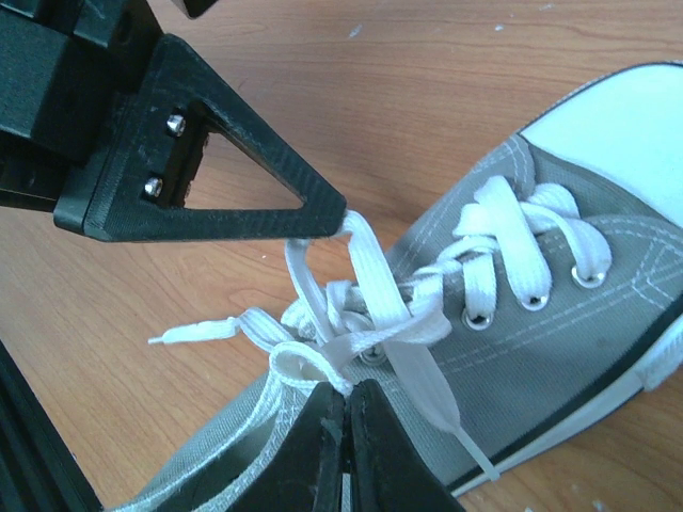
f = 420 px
Distance of pixel <522, 99> relative to pixel <54, 369>? (Unit: mm) Return JSON.

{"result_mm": 333}

Report the depth value at pixel <387, 141>. (Unit: mm) Return JSON.

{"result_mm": 231}

Could you estimate how far pixel <522, 99> is from the camera? (Unit: mm) Return JSON.

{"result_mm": 202}

Can you tell me which is farther away, pixel <356, 243> or pixel <181, 16>? Return JSON.

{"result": "pixel <181, 16>"}

Which has the larger depth value, pixel <450, 118> or pixel <54, 369>? Return JSON.

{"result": "pixel <54, 369>"}

